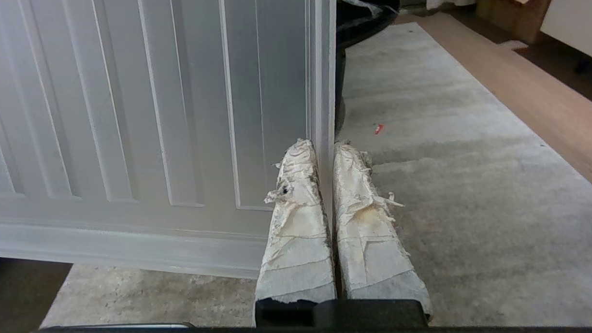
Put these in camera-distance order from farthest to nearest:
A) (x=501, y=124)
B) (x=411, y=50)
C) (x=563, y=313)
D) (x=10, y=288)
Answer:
1. (x=411, y=50)
2. (x=501, y=124)
3. (x=10, y=288)
4. (x=563, y=313)

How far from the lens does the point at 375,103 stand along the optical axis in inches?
52.06

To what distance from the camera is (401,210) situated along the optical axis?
894 millimetres

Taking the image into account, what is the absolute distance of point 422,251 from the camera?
79.2cm

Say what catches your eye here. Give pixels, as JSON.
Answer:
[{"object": "ribbed clear panel", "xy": [155, 115]}]

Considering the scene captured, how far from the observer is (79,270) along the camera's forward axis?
0.860 metres

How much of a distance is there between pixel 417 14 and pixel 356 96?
1.109 meters

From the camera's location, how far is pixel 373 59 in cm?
164.2

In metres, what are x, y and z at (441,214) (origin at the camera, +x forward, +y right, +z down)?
(0.869, 0.409, 0.135)

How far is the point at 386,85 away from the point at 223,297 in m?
1.134

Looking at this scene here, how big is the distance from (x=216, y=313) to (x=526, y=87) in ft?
4.798

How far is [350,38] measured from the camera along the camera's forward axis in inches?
30.96

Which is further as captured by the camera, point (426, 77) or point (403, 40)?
point (403, 40)

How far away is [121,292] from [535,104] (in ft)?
5.128

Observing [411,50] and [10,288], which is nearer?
[10,288]

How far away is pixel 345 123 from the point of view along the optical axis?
1236 millimetres

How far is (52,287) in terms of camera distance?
0.829m

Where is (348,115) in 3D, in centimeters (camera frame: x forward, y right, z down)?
(128.0, 21.4, -21.0)
